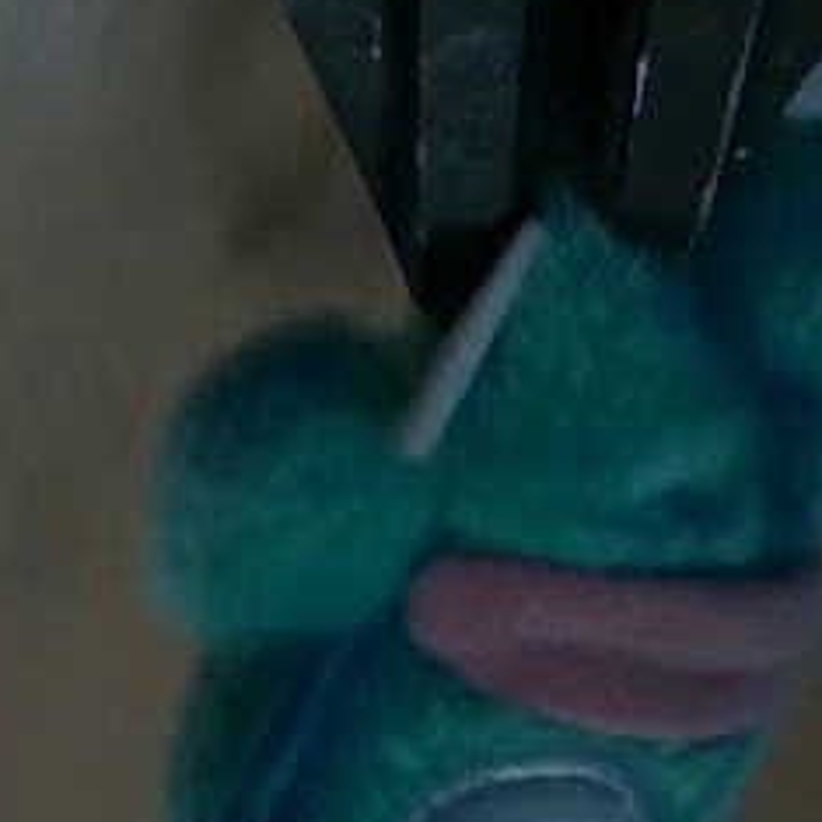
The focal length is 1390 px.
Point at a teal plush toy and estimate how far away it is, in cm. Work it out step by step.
Position in the image: (505, 638)
Edge pixels: (162, 523), (777, 713)
Span in the image = sqrt((777 - 162)^2 + (713 - 523)^2) = 644 px
Actual span ≈ 5.1 cm
Depth = focal length * actual span / span in the image = 1390 * 5.1 / 644 = 11.0 cm
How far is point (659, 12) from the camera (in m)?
0.07
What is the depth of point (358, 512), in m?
0.10
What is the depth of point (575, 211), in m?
0.09
